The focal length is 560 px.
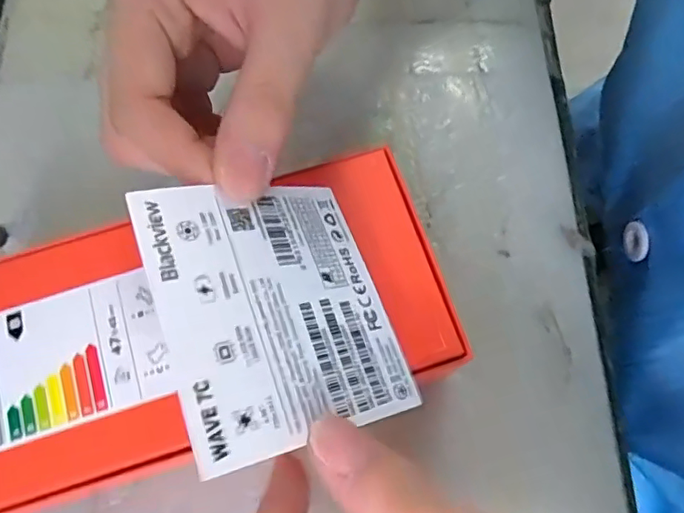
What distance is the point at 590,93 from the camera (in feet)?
1.378

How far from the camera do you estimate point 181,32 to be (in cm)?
17.2

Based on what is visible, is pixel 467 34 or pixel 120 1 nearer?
pixel 120 1

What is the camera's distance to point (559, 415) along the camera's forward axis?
25.2 cm

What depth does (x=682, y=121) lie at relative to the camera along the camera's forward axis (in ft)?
0.835

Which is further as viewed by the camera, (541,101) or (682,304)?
(541,101)

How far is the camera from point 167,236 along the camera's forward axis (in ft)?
0.501

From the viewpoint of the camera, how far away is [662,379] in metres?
0.259

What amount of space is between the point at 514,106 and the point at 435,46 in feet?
0.184

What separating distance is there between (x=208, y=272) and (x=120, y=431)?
78 mm

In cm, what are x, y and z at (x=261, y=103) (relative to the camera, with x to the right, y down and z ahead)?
(-2.4, -4.5, 16.6)

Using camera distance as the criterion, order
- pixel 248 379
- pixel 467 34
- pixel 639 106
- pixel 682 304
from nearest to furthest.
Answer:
1. pixel 248 379
2. pixel 682 304
3. pixel 639 106
4. pixel 467 34

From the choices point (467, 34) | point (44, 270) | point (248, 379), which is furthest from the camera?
point (467, 34)

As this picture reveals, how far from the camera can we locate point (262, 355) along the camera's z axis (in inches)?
5.87

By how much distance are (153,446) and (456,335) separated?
0.112 meters

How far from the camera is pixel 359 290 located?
0.178 meters

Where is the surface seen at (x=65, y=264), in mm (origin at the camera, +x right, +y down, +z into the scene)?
(-104, 3, 211)

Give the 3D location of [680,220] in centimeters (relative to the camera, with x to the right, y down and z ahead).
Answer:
(14.3, -1.5, 23.8)

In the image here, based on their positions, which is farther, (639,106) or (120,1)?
(639,106)

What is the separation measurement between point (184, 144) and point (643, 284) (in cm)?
22.9

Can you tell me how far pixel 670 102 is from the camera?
0.264 meters

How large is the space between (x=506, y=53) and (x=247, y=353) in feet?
0.809

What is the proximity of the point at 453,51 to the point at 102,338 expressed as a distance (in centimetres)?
23.6
